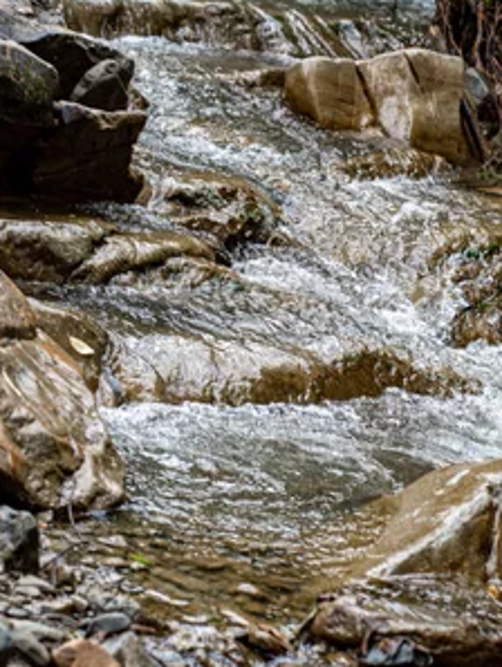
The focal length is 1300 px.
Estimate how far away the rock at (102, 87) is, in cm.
620.5
